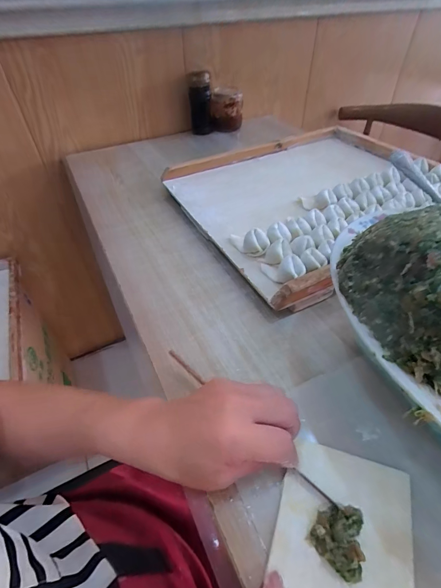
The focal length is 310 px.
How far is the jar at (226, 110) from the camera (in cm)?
81.2
